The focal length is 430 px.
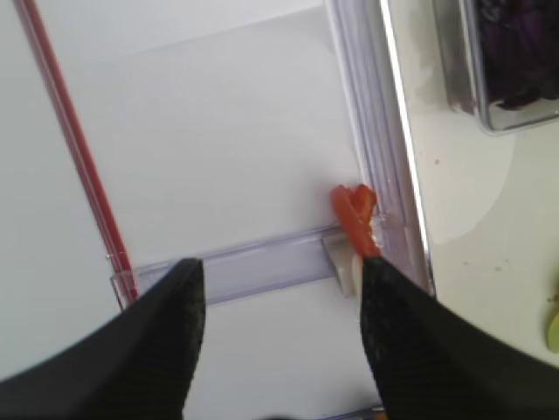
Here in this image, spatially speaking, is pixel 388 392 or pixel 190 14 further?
pixel 190 14

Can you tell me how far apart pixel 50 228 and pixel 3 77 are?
9.0 cm

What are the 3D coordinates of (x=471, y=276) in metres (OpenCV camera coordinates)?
(0.124, 0.056, 0.280)

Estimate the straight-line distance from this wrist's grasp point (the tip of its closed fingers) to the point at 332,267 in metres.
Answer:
0.140

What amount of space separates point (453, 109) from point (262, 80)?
113mm

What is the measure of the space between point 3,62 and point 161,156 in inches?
3.80

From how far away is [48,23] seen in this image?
0.231 meters

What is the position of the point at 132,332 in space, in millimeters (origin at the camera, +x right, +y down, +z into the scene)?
(-27, 26, 79)

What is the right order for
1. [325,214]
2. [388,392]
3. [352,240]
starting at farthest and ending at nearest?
[325,214], [352,240], [388,392]

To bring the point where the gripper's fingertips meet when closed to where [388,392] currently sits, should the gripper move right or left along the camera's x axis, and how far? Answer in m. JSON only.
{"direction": "right", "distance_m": 0.024}

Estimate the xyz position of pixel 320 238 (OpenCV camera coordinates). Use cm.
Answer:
(2.5, 3.1, 27.0)

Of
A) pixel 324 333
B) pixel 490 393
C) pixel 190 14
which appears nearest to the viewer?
pixel 490 393

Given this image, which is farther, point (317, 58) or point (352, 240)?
point (317, 58)

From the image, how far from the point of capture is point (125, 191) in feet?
0.843

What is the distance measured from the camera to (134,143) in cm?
25.0

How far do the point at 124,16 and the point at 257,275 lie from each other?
0.169 metres

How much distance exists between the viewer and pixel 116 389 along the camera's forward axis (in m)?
0.061

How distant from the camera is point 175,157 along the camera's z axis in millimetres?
253

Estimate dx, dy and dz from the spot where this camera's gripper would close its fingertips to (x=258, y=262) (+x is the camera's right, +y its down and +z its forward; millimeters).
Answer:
(-15, 18, 152)

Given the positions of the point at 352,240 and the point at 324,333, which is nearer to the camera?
the point at 352,240

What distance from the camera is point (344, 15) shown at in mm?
236

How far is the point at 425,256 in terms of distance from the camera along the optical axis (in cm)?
26.4

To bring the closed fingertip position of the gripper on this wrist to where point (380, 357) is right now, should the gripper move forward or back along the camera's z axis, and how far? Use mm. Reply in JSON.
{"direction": "back", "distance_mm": 18}

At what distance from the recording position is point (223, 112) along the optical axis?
24.7 cm

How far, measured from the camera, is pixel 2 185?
0.254 meters

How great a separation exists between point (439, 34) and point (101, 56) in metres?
0.186

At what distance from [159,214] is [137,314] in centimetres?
18.2
